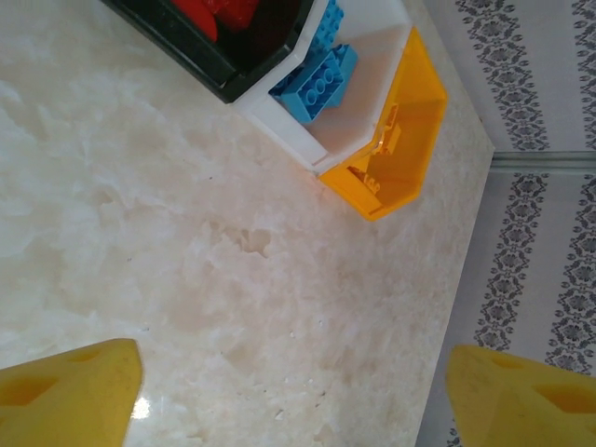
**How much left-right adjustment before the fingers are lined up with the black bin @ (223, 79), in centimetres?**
left 5.3cm

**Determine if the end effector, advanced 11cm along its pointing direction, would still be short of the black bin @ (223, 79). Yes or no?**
yes

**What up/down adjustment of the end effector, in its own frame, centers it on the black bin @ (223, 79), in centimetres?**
up 5.1cm

